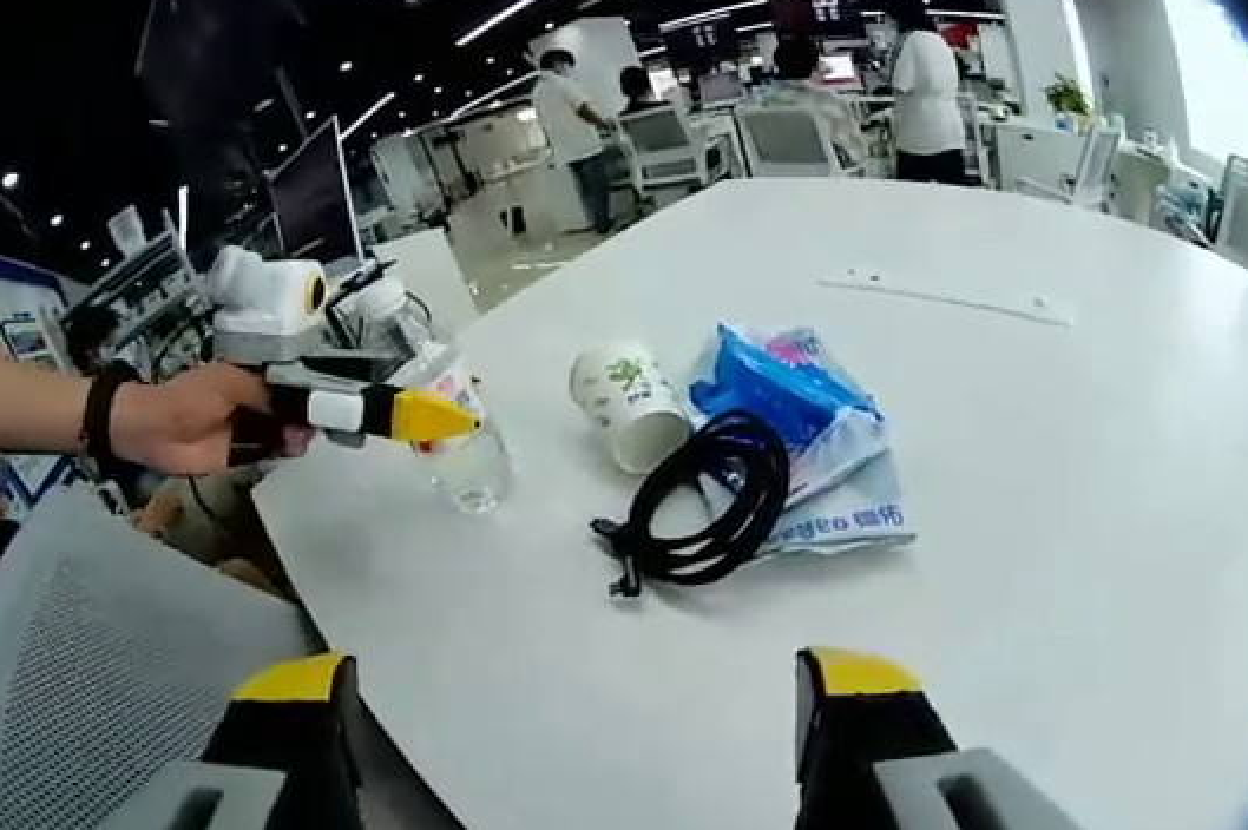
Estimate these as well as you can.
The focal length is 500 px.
So how far is the thin white strip at column 937, row 302 from the blue packet at column 784, row 418, in mm? Answer in a sentence.
The thin white strip at column 937, row 302 and the blue packet at column 784, row 418 sit about 285mm from each other.

The length of the paper cup at column 624, row 404 is what, in mm? Answer in a sentence.
In the real world, the longest dimension of the paper cup at column 624, row 404 is about 92mm.

Is the paper cup at column 624, row 404 more than 23mm wide, edge to edge? (yes/no)
Yes.

Out of the thin white strip at column 937, row 302 and the paper cup at column 624, row 404, which one is the farther away? Answer in a sentence.
Of the pair the thin white strip at column 937, row 302 and the paper cup at column 624, row 404, the one farther out is the thin white strip.

What depth does the camera see the blue packet at column 784, row 418 at, in mm? Answer in a sentence.
The range from the camera to the blue packet at column 784, row 418 is 282mm.

